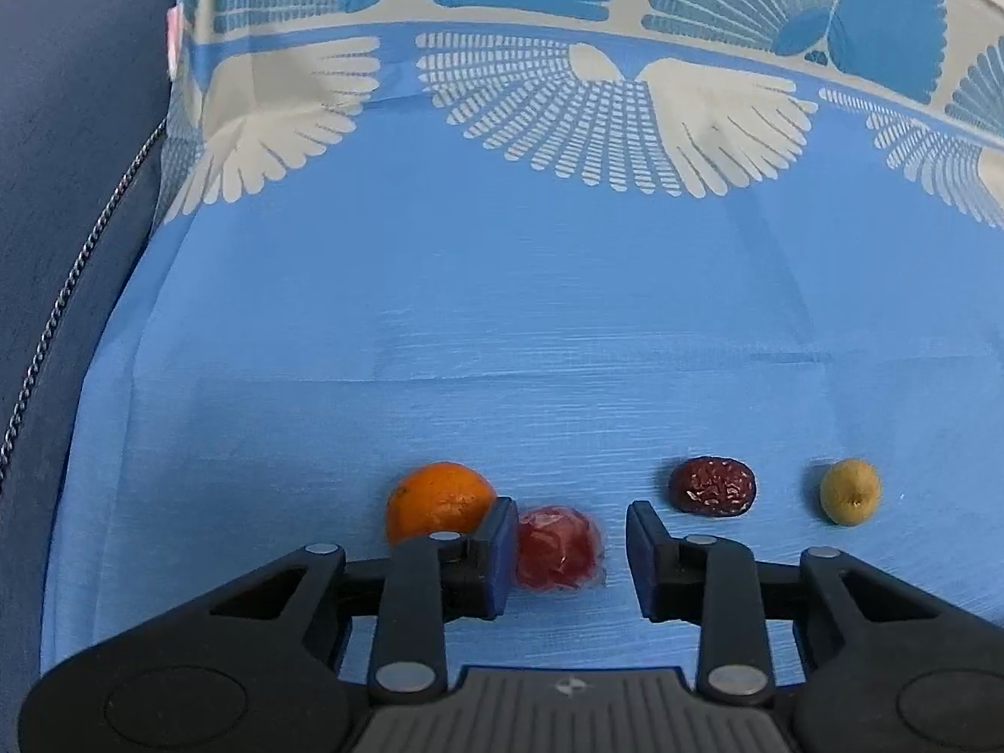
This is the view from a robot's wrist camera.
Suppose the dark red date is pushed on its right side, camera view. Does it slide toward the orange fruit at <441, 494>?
yes
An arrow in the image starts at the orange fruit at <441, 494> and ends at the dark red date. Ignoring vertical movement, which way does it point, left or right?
right
